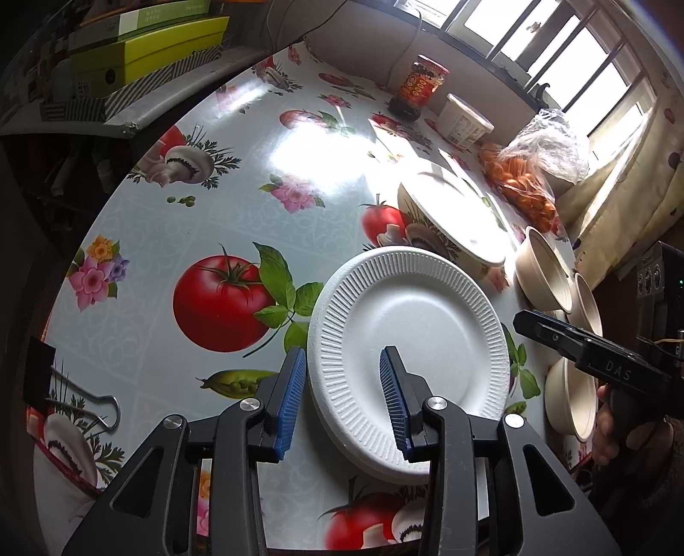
Input: How much further from the camera does the point at 539,285 appear to be than the tablecloth at pixel 171,223?
Options: 1.5 inches | 3.2 inches
Output: 3.2 inches
Input: How far is the ribbed white plate at pixel 411,342 from me, looking through this camera?
Options: 7.0 inches | 4.3 inches
Output: 7.0 inches
Input: Find the depth of the point at 160,265.
Options: 5.9 inches | 12.7 inches
Output: 5.9 inches
